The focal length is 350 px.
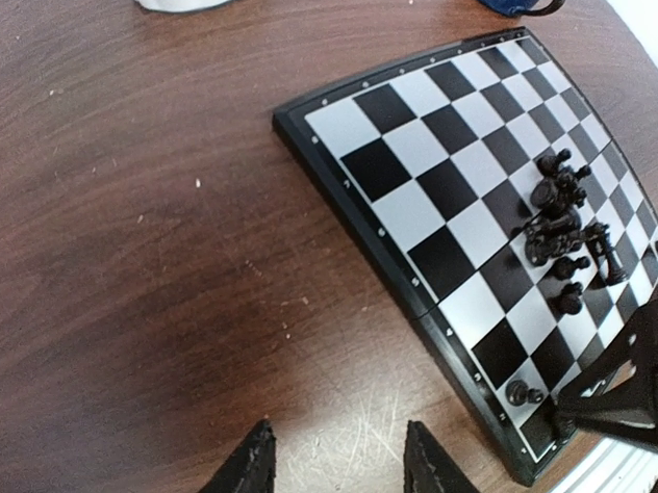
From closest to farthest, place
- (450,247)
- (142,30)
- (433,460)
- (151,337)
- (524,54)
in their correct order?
(433,460) < (151,337) < (450,247) < (142,30) < (524,54)

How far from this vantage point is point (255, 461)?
2.75 inches

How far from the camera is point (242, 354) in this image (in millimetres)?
172

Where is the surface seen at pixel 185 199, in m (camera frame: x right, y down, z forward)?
(-0.081, -0.027, 0.187)

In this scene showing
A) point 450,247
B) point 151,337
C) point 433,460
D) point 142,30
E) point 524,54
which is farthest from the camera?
point 524,54

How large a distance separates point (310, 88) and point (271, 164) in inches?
2.51

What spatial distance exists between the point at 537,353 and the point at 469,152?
0.133 m

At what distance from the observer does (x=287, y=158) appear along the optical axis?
20.3 cm

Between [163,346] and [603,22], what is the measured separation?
0.688 m

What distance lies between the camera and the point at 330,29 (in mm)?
236

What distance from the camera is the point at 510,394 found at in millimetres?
170

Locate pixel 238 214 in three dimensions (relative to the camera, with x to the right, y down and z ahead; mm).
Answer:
(-50, -18, 189)

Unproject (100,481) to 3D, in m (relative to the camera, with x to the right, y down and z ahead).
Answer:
(-0.131, 0.131, 0.139)

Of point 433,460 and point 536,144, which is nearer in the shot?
point 433,460

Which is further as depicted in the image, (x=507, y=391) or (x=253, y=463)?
(x=507, y=391)

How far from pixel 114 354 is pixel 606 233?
33.1 cm

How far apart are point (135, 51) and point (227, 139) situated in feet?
0.378

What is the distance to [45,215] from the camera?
0.169 meters

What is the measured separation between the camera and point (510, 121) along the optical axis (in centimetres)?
22.2

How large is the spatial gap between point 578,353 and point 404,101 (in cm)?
20.3

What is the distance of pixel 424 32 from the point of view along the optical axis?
0.832 feet

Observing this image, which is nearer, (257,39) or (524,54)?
(257,39)

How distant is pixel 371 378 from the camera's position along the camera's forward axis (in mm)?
179
